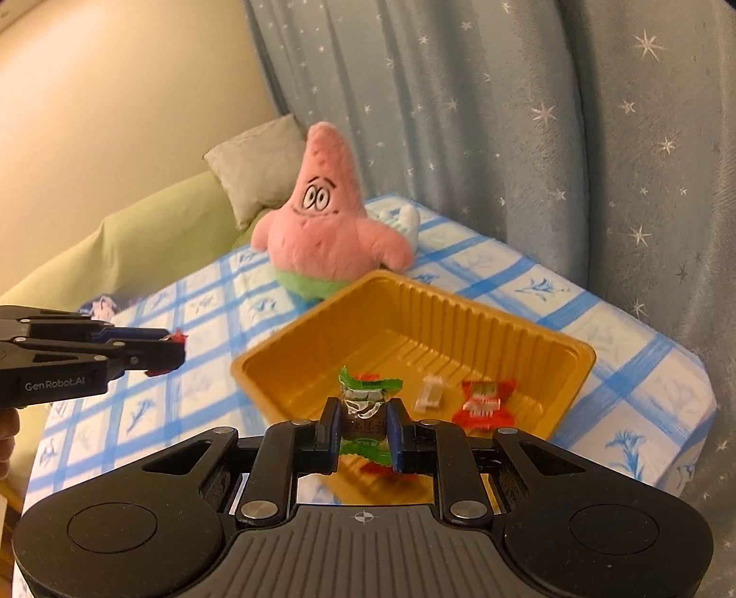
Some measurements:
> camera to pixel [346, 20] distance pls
Roughly 68.7 cm from the viewpoint.
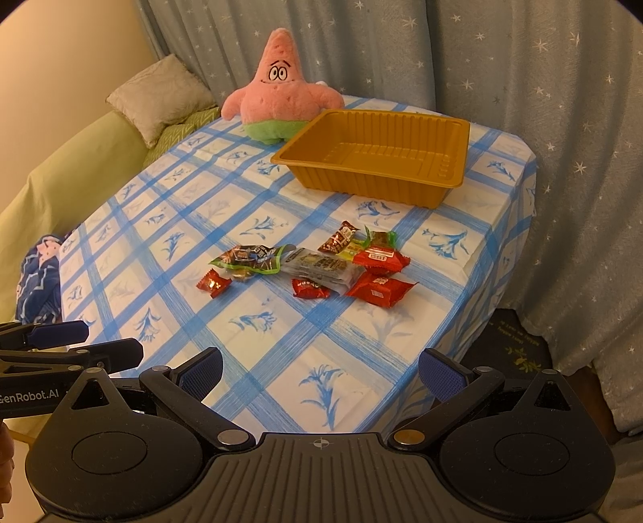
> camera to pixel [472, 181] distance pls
Roughly 41.4 cm from the viewpoint.
